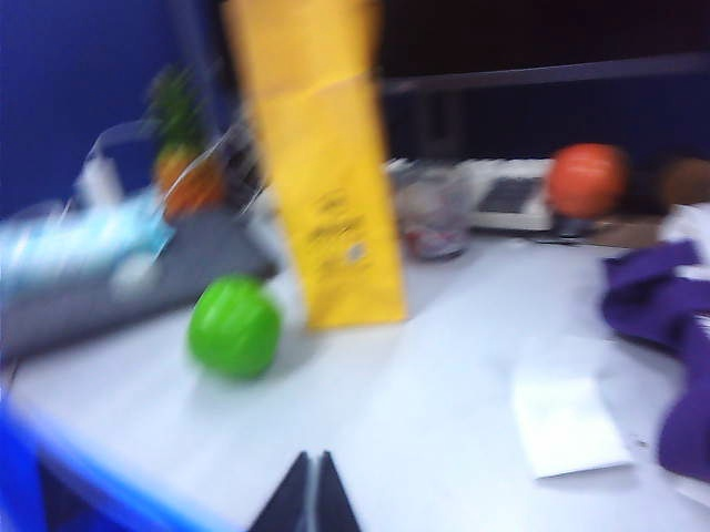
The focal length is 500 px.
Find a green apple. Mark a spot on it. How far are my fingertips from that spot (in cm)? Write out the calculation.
Where the fingertips would meet: at (314, 460), depth ≈ 9.6 cm
Green apple: at (235, 324), depth ≈ 39.1 cm
Forward = object depth − fingertip depth = 39.1 − 9.6 = 29.5 cm
Right of the fingertips ≈ -8.8 cm
Down from the fingertips ≈ 0.9 cm
Straight-line distance = √(forward² + right² + down²) = √(29.5² + (-8.8)² + 0.9²) = 30.8 cm
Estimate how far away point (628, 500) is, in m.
0.274
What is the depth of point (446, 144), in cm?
73.0
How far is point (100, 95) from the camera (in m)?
0.854
